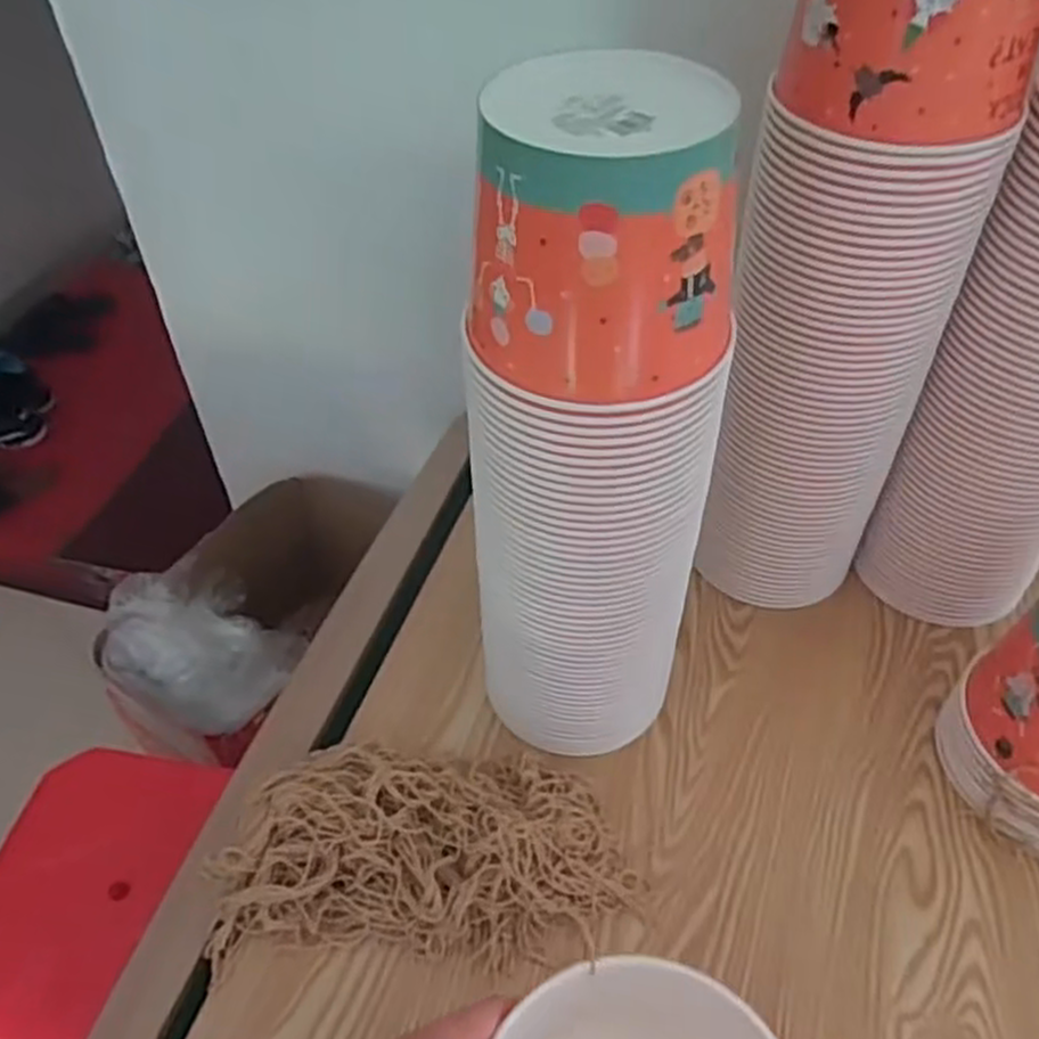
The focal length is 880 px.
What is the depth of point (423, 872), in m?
0.643
